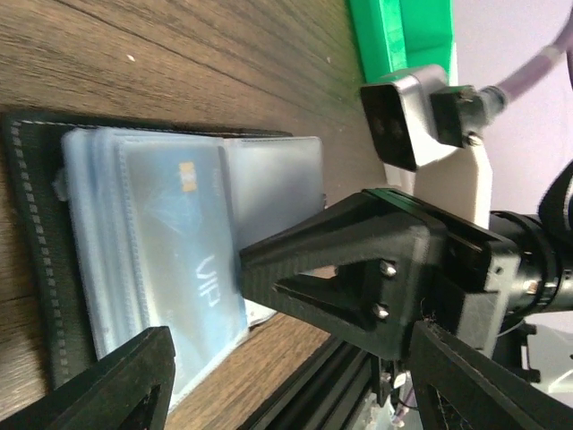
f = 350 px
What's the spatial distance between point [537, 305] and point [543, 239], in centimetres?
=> 3.3 centimetres.
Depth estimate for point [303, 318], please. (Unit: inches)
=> 6.3 inches.
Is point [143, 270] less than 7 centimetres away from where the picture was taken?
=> No.
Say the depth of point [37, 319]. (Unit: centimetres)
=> 9.8 centimetres.
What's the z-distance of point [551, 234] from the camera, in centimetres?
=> 17.5 centimetres.
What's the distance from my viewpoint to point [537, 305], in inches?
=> 6.9 inches.
